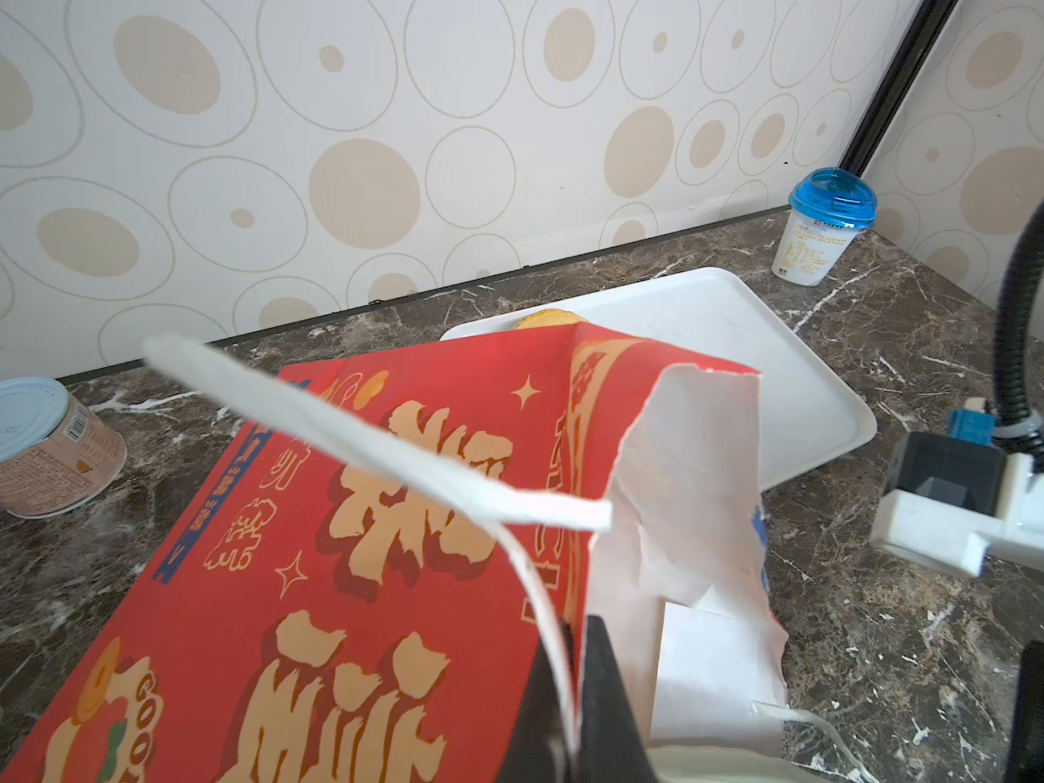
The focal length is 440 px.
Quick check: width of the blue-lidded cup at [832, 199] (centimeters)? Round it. 9 cm
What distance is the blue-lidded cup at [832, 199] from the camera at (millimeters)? 508 mm
